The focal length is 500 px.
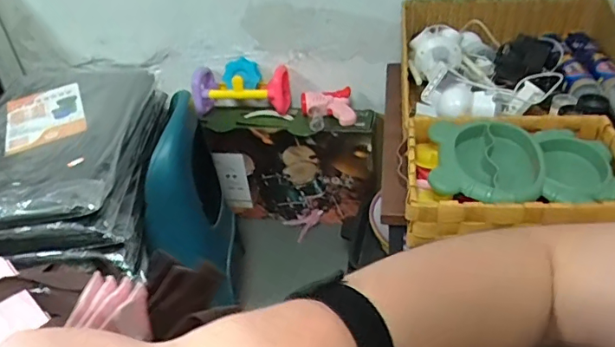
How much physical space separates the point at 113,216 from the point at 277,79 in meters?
0.615

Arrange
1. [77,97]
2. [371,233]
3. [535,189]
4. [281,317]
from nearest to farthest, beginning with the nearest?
[281,317], [535,189], [77,97], [371,233]

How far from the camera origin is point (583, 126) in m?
0.831

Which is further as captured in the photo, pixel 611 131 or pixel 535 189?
pixel 611 131

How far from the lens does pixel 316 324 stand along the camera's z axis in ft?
0.719

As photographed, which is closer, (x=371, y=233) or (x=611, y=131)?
(x=611, y=131)

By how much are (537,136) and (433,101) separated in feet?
0.825

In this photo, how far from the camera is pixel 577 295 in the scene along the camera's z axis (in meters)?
0.289

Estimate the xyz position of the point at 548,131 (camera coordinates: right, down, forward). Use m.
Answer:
(0.393, -0.068, 0.816)

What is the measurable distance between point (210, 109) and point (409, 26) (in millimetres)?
588

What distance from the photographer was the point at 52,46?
1438mm

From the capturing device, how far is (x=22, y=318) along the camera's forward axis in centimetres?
48.7

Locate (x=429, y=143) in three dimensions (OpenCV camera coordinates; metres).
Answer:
(0.203, -0.050, 0.837)

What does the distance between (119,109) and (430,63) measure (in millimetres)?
674

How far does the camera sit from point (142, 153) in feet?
3.159

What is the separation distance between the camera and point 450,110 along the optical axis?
98.5 cm

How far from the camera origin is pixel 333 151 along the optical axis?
135.6cm

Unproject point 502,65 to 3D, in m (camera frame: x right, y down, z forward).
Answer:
(0.436, -0.241, 1.118)

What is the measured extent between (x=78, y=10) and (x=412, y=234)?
1137 mm

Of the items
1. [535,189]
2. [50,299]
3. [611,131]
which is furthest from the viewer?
[611,131]

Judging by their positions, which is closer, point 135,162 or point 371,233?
point 135,162

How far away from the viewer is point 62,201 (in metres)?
0.762

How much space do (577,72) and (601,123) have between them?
26.4cm
